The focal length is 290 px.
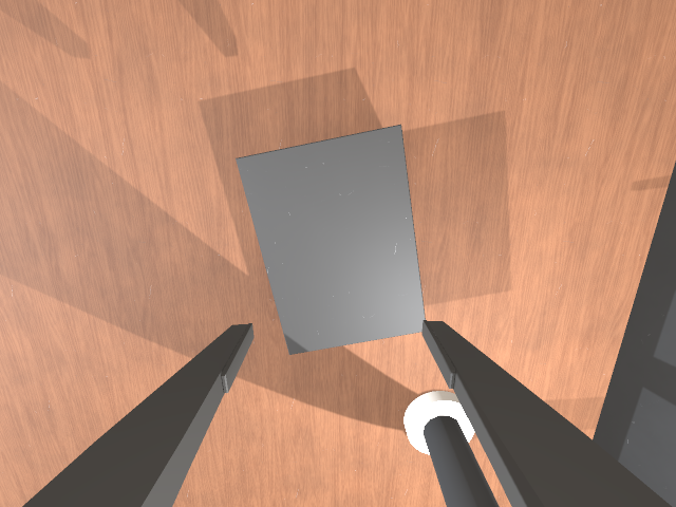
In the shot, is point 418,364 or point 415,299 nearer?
point 415,299

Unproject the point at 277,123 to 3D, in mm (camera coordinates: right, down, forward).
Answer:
(-62, -133, 296)

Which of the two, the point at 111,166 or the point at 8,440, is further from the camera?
the point at 8,440

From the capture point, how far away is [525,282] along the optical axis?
1.132 feet

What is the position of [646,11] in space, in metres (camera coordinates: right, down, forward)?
(0.289, -0.227, 0.273)

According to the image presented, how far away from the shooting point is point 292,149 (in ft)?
0.77

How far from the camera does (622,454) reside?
52.2cm

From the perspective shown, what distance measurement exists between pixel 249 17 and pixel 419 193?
235 mm

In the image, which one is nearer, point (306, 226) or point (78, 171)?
point (306, 226)

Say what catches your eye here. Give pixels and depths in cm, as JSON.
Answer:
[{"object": "box", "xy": [337, 239], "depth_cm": 25.5}]

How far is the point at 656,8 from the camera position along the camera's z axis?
0.893 ft

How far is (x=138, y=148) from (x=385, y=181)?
0.843 feet

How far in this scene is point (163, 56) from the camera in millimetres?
279

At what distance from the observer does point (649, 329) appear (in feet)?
1.57

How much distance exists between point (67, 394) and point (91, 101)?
14.38 inches

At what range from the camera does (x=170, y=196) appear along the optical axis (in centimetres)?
31.5

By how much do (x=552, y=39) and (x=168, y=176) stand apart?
0.41 m

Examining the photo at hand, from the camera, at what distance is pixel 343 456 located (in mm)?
414
